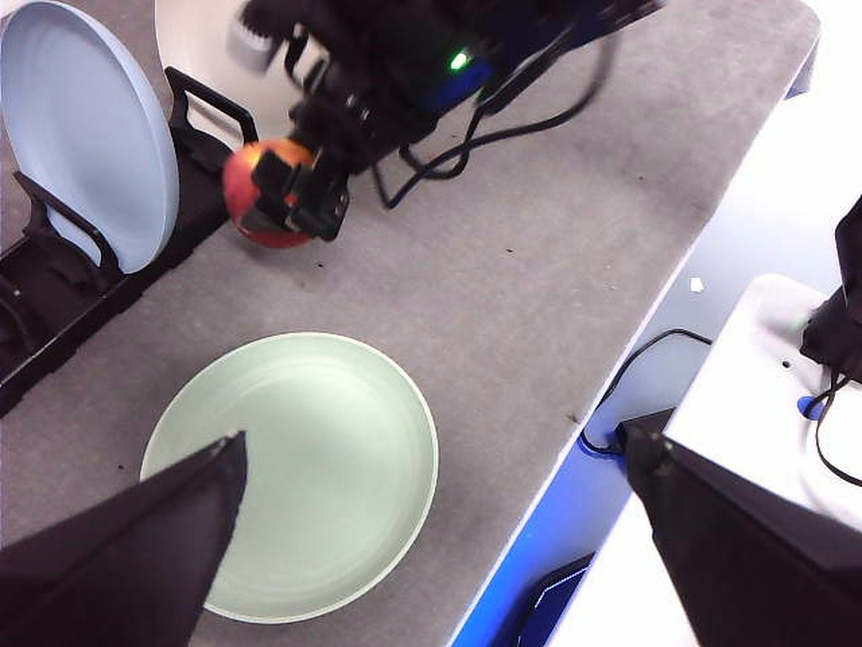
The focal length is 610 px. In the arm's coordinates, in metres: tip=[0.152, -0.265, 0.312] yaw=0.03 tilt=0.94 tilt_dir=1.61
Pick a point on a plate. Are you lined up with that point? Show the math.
Plate: at (337, 421)
Where the gripper would land, going straight down: (446, 637)
Error right in the picture ≈ -0.081 m
Error up in the picture ≈ 0.144 m
Picture right, in the arm's axes = (cos(yaw), sin(yaw)) = (cos(0.03), sin(0.03)) = (1.000, 0.030)
Picture up, in the arm's axes = (-sin(yaw), cos(yaw)) = (-0.030, 1.000)
Move = error right * picture right + error up * picture up = -0.081 * (1.000, 0.030) + 0.144 * (-0.030, 1.000) = (-0.085, 0.142) m
New position = tip + move = (0.152, -0.265) + (-0.085, 0.142) = (0.067, -0.123) m
Length of the move = sqrt((-0.085)^2 + 0.142^2) = 0.165 m
Lined up (within 0.02 m)? 0.165 >= 0.02, so no
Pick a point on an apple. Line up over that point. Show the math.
Apple: at (240, 192)
Where the gripper would land, going straight down: (446, 637)
Error right in the picture ≈ -0.129 m
Error up in the picture ≈ 0.236 m
Picture right, in the arm's axes = (cos(yaw), sin(yaw)) = (cos(0.03), sin(0.03)) = (1.000, 0.030)
Picture up, in the arm's axes = (-sin(yaw), cos(yaw)) = (-0.030, 1.000)
Move = error right * picture right + error up * picture up = -0.129 * (1.000, 0.030) + 0.236 * (-0.030, 1.000) = (-0.136, 0.232) m
New position = tip + move = (0.152, -0.265) + (-0.136, 0.232) = (0.016, -0.033) m
Length of the move = sqrt((-0.136)^2 + 0.232^2) = 0.269 m
Lined up before moving (within 0.02 m)? 0.269 >= 0.02, so no
